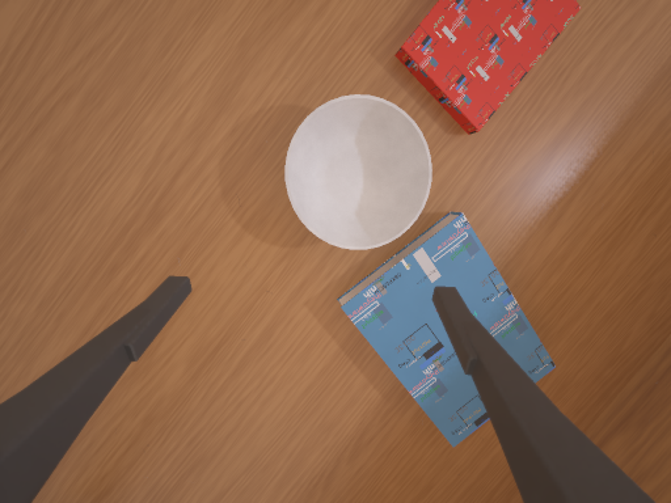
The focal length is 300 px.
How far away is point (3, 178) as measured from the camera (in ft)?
0.919

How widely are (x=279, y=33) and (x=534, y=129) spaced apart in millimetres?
303

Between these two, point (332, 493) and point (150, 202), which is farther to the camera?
point (332, 493)

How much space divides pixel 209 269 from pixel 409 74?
0.301m

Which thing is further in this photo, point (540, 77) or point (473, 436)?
point (473, 436)

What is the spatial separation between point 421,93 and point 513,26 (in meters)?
0.109

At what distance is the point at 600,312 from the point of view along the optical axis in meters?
0.419

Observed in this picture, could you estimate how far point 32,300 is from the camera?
303 mm

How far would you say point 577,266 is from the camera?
1.310 ft

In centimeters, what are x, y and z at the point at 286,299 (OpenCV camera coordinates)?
(-5.6, 5.5, 34.4)

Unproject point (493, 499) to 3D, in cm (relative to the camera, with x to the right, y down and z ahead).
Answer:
(23.8, 37.4, 45.1)

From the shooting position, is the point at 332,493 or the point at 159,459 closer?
the point at 159,459

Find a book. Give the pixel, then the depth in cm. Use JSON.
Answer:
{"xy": [418, 329], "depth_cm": 34.8}

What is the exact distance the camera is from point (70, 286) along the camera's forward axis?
1.003 ft

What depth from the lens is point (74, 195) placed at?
292 millimetres

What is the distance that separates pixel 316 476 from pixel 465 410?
21.2cm

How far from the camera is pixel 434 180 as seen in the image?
34.7 centimetres

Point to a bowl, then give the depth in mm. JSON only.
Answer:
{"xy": [358, 172], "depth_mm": 327}

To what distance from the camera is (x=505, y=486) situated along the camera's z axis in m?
0.450

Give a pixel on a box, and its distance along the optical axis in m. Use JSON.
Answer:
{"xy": [481, 51], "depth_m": 0.309}
